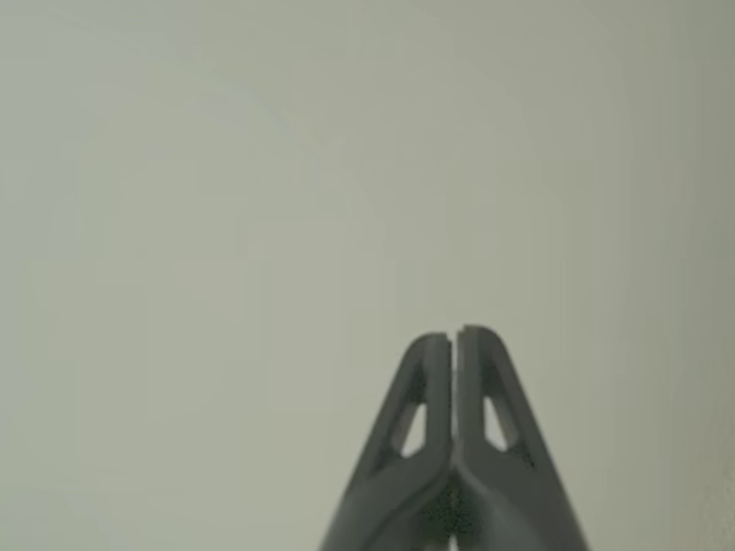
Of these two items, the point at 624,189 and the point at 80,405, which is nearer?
the point at 624,189

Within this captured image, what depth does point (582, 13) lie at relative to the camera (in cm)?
54.8

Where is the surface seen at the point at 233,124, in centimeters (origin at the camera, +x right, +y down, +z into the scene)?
(-10.5, -12.1, 61.4)

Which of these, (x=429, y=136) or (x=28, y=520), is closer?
(x=429, y=136)

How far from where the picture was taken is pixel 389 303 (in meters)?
0.706

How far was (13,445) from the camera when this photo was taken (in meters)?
0.824

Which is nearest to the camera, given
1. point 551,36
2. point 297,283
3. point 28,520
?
point 551,36

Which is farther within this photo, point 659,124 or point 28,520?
point 28,520

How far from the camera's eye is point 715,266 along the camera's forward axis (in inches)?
25.95

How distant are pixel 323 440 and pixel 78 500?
278mm

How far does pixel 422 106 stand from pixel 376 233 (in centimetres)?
12.3

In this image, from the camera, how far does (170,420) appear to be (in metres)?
0.793

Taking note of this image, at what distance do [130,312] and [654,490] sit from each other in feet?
1.886

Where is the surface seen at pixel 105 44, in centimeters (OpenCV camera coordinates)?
(-19.5, -17.4, 58.3)

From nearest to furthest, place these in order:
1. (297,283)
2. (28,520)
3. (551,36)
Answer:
(551,36) → (297,283) → (28,520)

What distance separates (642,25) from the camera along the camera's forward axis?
54.7 cm

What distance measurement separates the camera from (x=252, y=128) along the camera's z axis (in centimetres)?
61.7

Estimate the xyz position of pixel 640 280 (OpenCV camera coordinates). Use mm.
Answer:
(247, 4, 675)

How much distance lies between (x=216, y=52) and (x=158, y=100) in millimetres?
62

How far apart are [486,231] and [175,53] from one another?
28.9 cm

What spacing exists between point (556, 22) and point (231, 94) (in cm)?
25.5

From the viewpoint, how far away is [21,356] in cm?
75.5

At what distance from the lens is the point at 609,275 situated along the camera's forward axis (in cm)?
67.6
